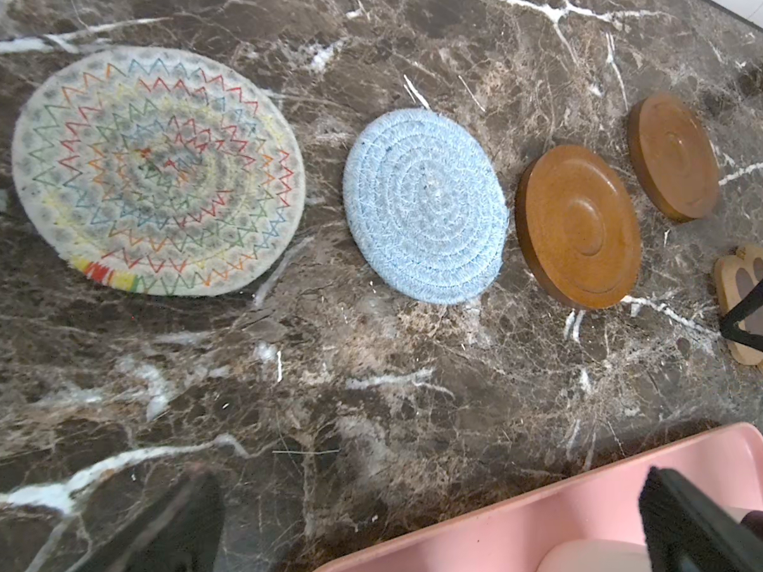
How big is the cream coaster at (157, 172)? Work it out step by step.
True size ~ 10.2 cm
Opposite edges: (154, 294), (163, 48)
Apparent size = sqrt((163 - 154)**2 + (294 - 48)**2) = 246 px
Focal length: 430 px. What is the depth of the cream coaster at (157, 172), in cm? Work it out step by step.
Distance = focal length * true size / apparent size = 430 * 10.2 / 246 = 17.8 cm
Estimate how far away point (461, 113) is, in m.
0.275
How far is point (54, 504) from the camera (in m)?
0.149
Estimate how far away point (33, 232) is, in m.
0.161
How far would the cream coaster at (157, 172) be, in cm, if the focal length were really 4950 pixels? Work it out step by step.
Distance = focal length * true size / apparent size = 4950 * 10.2 / 246 = 205.2 cm
